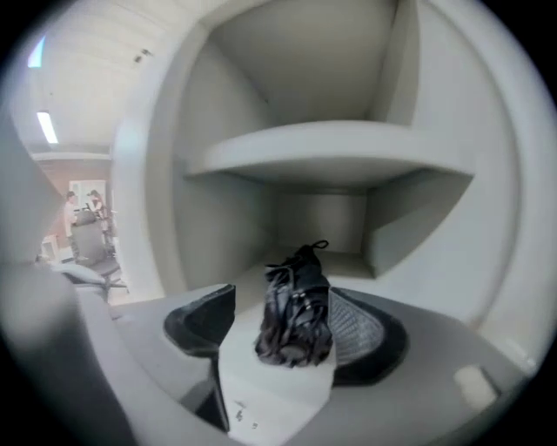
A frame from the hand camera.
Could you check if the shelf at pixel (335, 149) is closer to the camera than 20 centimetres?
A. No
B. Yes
B.

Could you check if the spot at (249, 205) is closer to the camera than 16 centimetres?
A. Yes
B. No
B.

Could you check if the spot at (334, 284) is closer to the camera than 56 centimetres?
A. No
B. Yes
B.

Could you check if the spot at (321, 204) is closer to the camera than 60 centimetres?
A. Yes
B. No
A.

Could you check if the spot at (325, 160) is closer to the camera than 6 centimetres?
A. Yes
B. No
B.

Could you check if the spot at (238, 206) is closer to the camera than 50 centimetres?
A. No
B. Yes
B.

